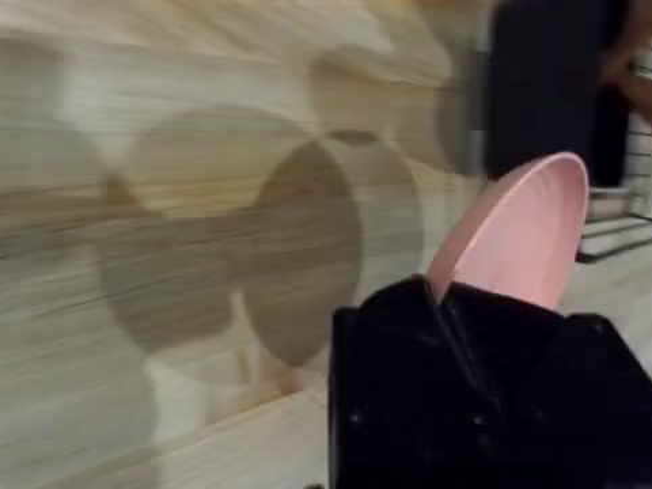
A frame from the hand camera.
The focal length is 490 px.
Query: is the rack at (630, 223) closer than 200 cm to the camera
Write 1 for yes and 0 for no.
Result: 1
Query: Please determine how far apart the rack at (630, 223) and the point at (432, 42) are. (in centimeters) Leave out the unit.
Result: 52.4
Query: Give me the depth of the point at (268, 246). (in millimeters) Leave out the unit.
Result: 334
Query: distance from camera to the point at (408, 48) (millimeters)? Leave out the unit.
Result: 403
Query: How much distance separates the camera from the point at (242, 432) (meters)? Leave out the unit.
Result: 0.339
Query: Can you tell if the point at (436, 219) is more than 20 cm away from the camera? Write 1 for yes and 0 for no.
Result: 1
